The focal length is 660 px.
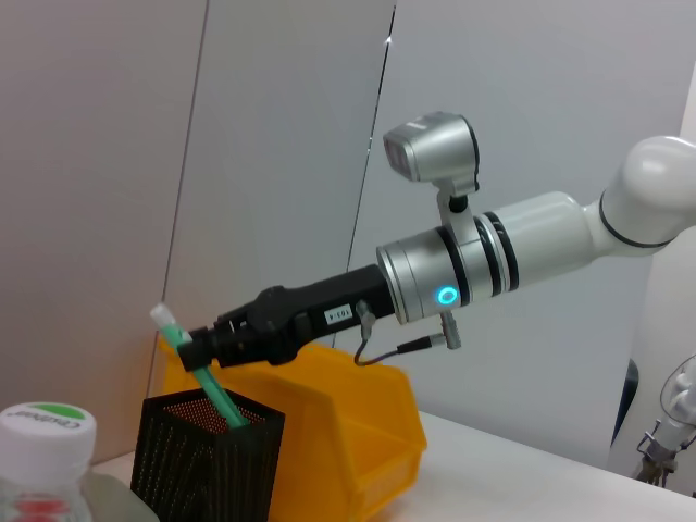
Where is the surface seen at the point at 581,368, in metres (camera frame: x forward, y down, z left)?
(0.872, 0.137, -0.314)

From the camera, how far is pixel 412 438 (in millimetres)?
610

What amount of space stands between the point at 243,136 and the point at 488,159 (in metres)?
0.378

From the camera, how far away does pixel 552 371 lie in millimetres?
885

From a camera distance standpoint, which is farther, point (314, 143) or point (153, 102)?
point (314, 143)

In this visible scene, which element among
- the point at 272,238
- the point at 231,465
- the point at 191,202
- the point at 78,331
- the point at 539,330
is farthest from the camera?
the point at 539,330

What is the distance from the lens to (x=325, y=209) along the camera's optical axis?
89.6cm

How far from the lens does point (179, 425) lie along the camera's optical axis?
43.1cm

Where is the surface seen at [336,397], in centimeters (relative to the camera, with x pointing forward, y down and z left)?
(64.4, 13.0, 0.4)

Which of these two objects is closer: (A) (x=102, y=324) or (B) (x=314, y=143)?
(A) (x=102, y=324)

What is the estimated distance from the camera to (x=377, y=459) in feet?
2.014

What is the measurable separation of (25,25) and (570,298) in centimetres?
69.8

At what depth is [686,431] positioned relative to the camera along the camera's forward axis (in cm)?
186.5

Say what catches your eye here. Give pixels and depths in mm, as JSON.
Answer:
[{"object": "knife", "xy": [211, 385], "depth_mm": 459}, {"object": "holder", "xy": [207, 457], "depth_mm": 419}]

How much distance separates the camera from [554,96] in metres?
0.875

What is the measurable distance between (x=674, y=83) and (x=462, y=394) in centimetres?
48.4

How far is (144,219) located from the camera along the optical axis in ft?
1.895

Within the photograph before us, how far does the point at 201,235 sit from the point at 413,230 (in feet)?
1.271
